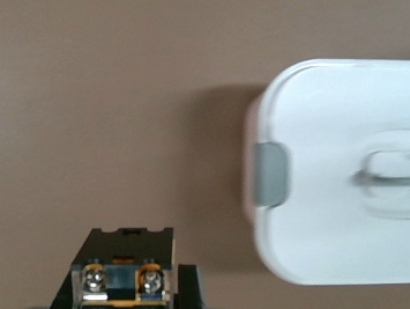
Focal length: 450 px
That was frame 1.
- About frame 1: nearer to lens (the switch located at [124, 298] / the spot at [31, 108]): switch located at [124, 298]
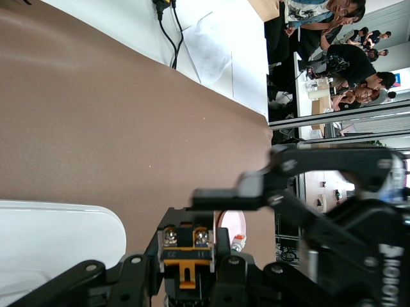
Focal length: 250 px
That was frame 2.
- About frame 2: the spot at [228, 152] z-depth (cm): 93.3
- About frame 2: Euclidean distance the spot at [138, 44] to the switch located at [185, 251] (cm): 62.4
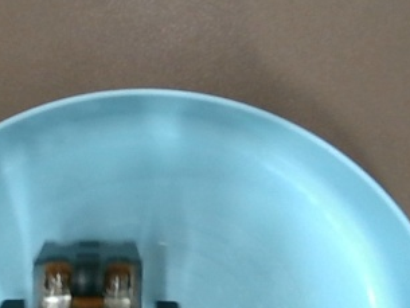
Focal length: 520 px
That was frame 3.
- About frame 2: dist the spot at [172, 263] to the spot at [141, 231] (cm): 49.6
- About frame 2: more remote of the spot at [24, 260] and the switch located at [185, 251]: spot at [24, 260]
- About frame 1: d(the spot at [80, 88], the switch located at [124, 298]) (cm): 48.8
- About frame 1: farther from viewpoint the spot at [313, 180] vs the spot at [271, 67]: spot at [271, 67]
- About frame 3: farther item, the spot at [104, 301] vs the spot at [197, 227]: spot at [197, 227]
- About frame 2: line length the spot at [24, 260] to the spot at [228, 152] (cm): 73.3
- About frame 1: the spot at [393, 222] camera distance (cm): 49.9
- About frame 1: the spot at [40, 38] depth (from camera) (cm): 55.2
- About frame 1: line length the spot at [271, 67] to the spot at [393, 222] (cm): 24.7
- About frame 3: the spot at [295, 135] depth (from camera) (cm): 15.4
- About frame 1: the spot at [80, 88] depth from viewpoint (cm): 56.7
